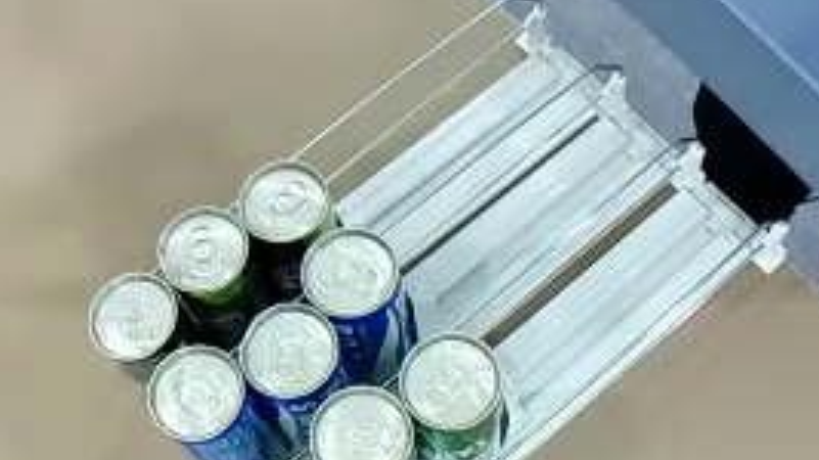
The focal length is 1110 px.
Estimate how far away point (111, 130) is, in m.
0.797
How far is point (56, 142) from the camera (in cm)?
79.8
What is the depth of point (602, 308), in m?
0.698
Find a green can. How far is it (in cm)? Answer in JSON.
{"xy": [455, 394], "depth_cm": 54.8}
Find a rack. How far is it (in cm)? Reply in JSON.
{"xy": [556, 234], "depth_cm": 72.0}
